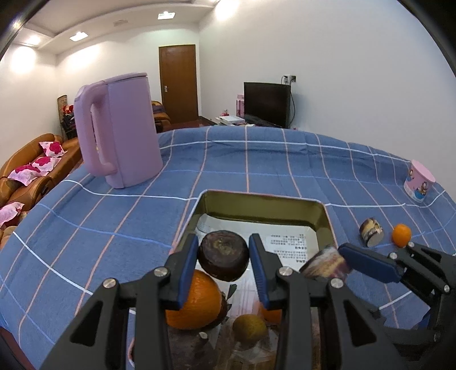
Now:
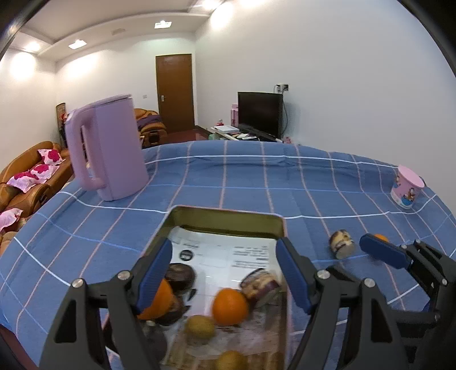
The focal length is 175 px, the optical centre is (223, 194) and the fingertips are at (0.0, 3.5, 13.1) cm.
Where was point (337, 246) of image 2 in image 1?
[369, 233]
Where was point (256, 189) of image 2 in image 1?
[281, 176]
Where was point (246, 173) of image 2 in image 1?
[268, 159]
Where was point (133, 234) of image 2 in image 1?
[152, 225]
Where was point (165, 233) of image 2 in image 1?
[195, 221]
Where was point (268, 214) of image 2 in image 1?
[307, 199]
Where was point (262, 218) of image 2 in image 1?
[300, 203]
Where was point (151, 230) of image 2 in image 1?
[173, 219]
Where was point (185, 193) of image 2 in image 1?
[207, 179]
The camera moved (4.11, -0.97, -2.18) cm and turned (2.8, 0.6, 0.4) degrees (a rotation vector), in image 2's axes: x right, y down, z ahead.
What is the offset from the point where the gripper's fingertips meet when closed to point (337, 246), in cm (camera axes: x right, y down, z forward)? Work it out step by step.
Match in image 1: (369, 233)
Lens distortion: too large to triangulate
Depth by eye ≈ 19.0 cm
Right of the camera ≈ 15.3 cm
Down from the camera ≈ 6.9 cm
From the fingertips = (right, down, depth) − fingertips = (15.3, 6.9, 19.0) − (0.0, 3.5, 13.1) = (15.3, 3.4, 5.9) cm
Would closing now pinch that exact spot? no
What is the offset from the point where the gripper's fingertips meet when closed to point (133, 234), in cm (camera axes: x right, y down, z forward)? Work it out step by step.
Match in image 1: (152, 225)
Lens distortion: too large to triangulate
Depth by eye ≈ 23.8 cm
Right of the camera ≈ -13.8 cm
Down from the camera ≈ 6.2 cm
From the fingertips = (right, down, depth) − fingertips = (-13.8, 6.2, 23.8) − (0.0, 3.5, 13.1) = (-13.8, 2.7, 10.7) cm
Would closing now pinch that exact spot? no
